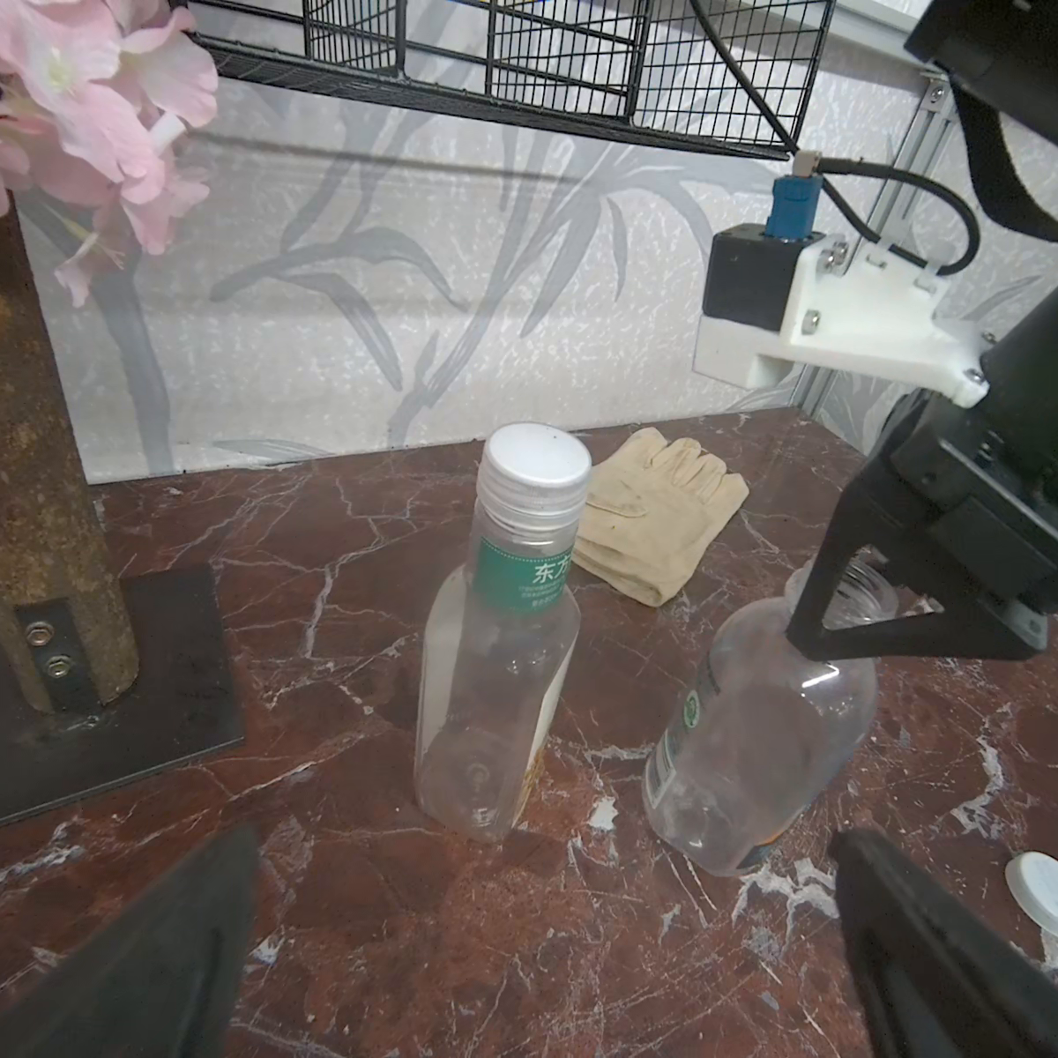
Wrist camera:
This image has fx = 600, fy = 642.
> How far back from the lens is the green-banded bottle? Tell me briefly.
Close to 23.4 centimetres.
> Looking at the green-banded bottle, how wide is it? Tell me briefly.
Maybe 6.1 centimetres.
> What distance separates the loose white cap from the camera? Tell me briefly.
I'd estimate 33.6 centimetres.
